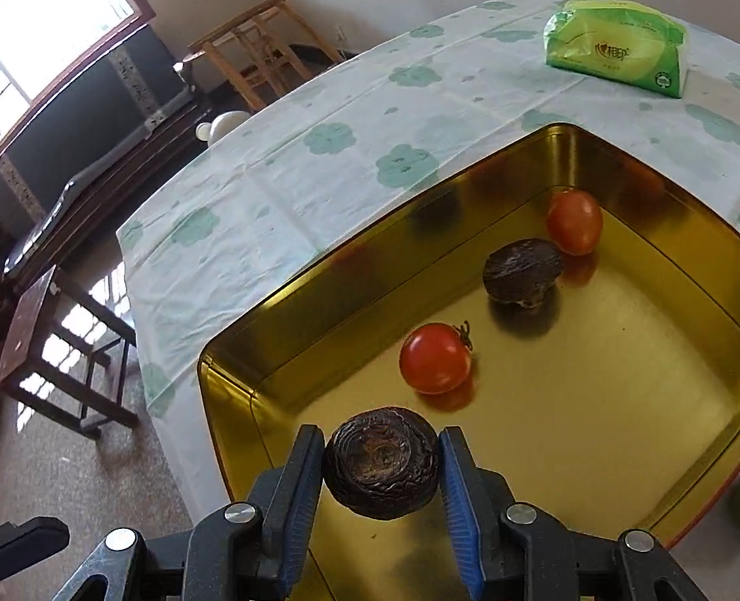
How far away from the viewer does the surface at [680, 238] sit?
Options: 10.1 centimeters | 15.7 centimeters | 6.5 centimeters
15.7 centimeters
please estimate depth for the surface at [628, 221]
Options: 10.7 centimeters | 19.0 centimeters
19.0 centimeters
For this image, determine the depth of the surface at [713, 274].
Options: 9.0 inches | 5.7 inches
5.7 inches
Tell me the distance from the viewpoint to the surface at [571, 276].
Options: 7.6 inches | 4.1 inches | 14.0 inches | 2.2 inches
7.6 inches
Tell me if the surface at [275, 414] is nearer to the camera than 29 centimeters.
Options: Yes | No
Yes
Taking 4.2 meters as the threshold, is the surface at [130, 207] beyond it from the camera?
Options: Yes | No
No
